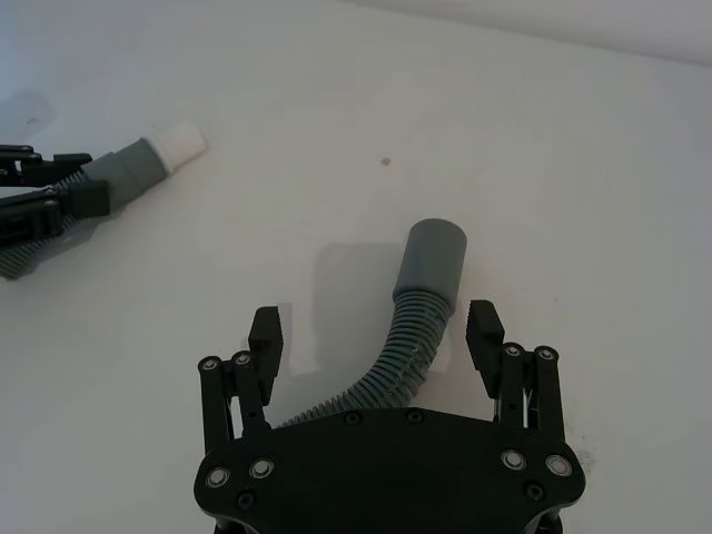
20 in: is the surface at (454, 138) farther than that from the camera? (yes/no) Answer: no
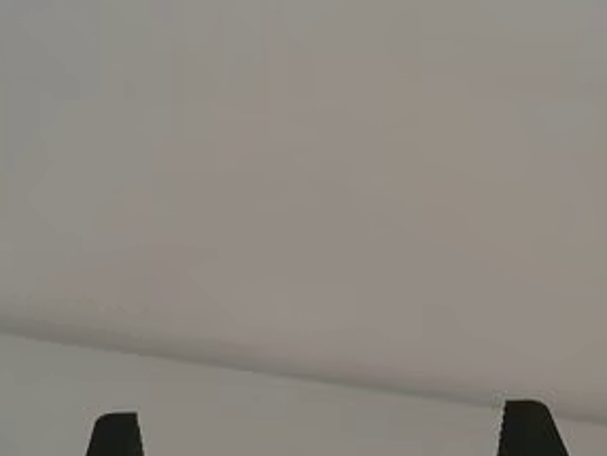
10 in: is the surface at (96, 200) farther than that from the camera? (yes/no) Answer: yes
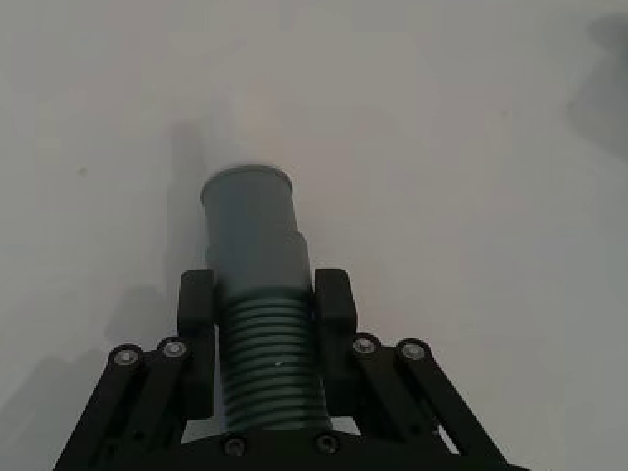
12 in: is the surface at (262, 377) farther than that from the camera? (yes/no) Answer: no
